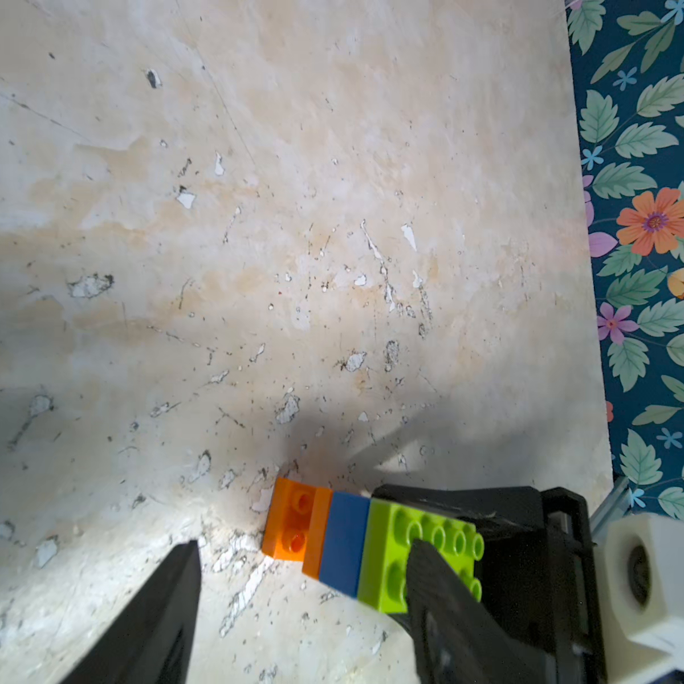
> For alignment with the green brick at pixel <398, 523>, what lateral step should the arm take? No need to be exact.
3 cm to the right.
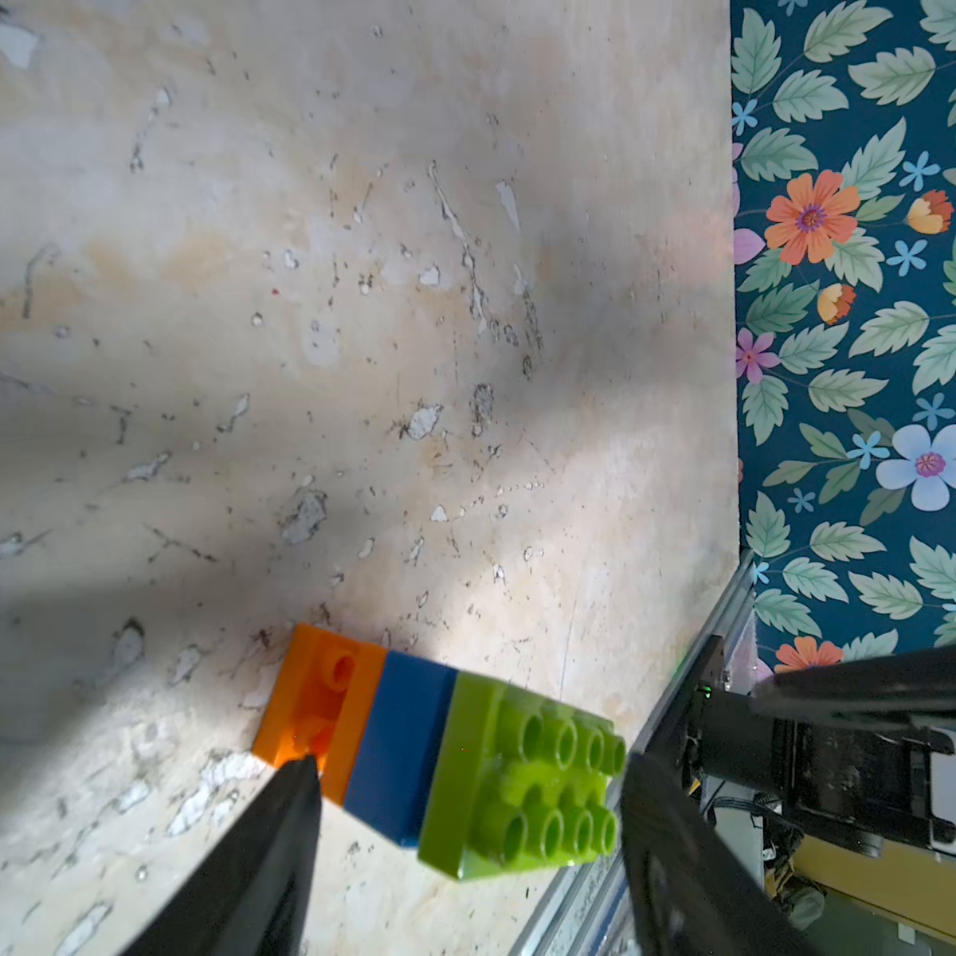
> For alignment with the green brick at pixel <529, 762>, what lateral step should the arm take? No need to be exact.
1 cm to the right.
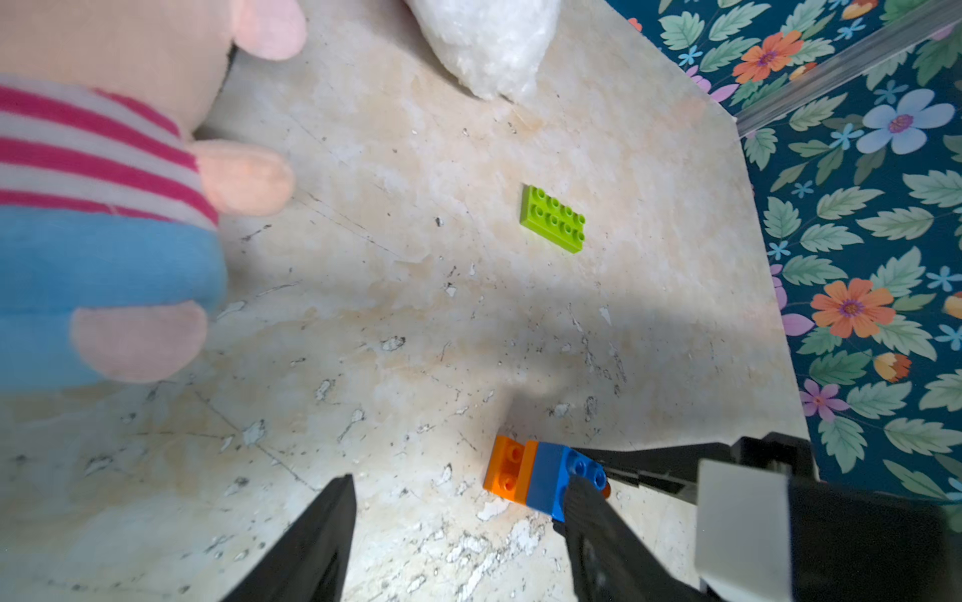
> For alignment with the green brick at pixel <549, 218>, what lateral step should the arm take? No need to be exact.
7 cm to the right.
